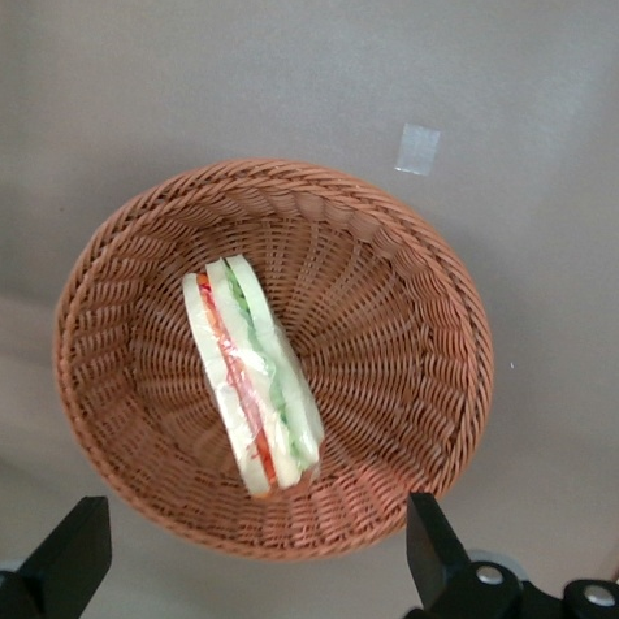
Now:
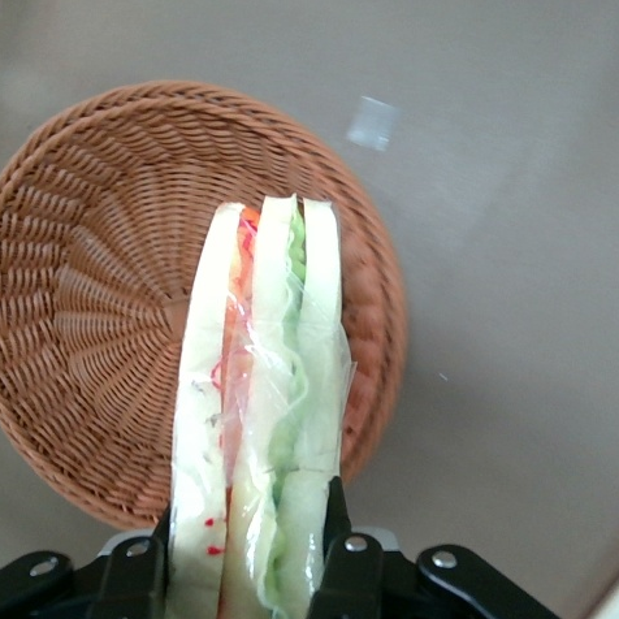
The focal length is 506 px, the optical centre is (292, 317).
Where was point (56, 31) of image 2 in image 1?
[67, 106]
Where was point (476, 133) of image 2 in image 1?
[519, 142]
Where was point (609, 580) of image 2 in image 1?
out of view
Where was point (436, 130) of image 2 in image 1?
[480, 146]
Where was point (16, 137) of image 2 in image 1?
[49, 221]
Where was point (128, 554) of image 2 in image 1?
on the gripper
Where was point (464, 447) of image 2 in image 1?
[535, 418]
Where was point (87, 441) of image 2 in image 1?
[201, 490]
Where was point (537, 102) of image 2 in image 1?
[574, 103]
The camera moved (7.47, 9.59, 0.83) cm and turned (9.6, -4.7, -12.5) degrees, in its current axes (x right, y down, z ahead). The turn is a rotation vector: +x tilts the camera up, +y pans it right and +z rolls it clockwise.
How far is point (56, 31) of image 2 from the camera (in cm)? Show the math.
Match in image 1: (67, 106)
Lens distortion: small
Corrected for the turn = (67, 106) rotated by (-9.6, 4.7, 12.5) degrees = (163, 169)
Parallax in y = 169 − 31 = 138 px
Pixels from centre = 169 − 317 = -148 px
Depth = (focal length × move down − pixels from centre × move ahead) ÷ parallax = (506 × 9.59 − (-148) × 0.83) ÷ 138 = (4852.54 − (-122.84)) ÷ 138 = 4975.38 ÷ 138 = 36.1 cm
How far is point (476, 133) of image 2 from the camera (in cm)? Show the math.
Match in image 1: (519, 142)
Lens distortion: small
Corrected for the turn = (519, 142) rotated by (-9.6, 4.7, 12.5) degrees = (586, 284)
Parallax in y = 284 − 133 = 151 px
Pixels from centre = 284 − 317 = -33 px
Depth = (focal length × move down − pixels from centre × move ahead) ÷ parallax = (506 × 9.59 − (-33) × 0.83) ÷ 151 = (4852.54 − (-27.39)) ÷ 151 = 4879.93 ÷ 151 = 32.3 cm
